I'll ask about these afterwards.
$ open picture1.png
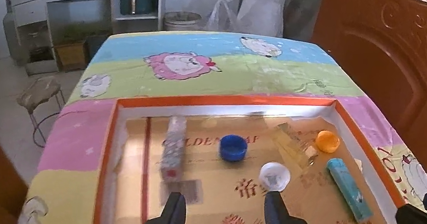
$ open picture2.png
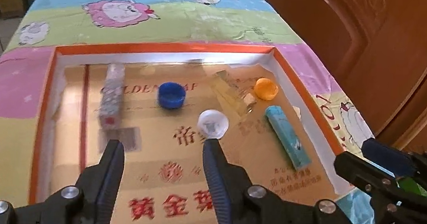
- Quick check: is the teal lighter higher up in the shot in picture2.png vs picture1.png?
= yes
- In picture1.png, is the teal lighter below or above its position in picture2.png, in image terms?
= below
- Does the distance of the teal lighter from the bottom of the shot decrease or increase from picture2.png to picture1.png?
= decrease
